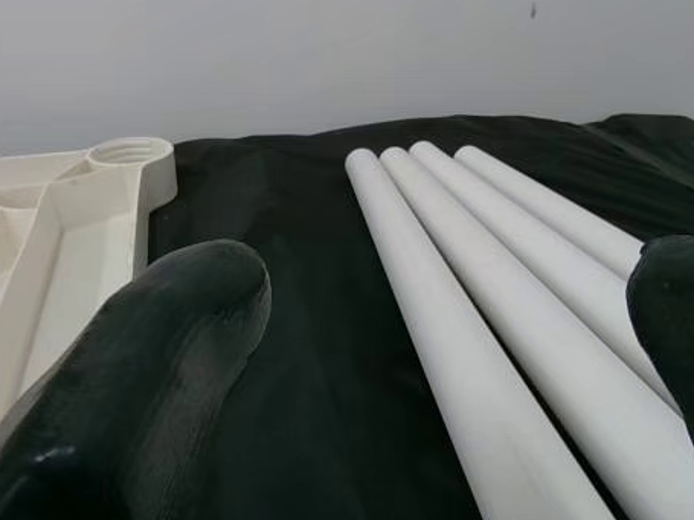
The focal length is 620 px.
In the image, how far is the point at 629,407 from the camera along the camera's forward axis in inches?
8.32

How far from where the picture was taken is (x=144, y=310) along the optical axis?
0.243ft

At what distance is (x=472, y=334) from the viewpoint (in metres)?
0.255

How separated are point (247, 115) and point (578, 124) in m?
0.308

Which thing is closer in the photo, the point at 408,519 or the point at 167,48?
the point at 408,519

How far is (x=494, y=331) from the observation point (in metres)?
0.278

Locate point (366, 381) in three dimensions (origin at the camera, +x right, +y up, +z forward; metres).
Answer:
(0.009, -0.051, 0.265)

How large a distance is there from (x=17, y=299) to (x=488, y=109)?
1.329ft

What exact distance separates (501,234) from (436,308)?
9.0cm

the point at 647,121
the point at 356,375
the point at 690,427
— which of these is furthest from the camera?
the point at 647,121

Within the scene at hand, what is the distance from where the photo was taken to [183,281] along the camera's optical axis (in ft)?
0.269

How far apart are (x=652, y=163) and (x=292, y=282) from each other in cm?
33.2

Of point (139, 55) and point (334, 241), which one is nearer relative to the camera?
point (334, 241)

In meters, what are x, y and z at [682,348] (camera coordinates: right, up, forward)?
(0.046, -0.012, 0.082)

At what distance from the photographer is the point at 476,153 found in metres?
0.458

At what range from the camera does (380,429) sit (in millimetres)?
242

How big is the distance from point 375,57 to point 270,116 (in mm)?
100

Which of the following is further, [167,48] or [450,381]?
[167,48]

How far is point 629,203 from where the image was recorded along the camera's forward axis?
0.420 m

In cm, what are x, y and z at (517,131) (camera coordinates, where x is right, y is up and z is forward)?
(14.8, 11.1, 52.6)

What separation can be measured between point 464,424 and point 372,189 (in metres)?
0.204

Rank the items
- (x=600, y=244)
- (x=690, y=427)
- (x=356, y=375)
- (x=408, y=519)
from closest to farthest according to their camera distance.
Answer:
1. (x=690, y=427)
2. (x=408, y=519)
3. (x=356, y=375)
4. (x=600, y=244)

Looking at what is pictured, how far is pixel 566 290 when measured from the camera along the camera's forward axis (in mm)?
290
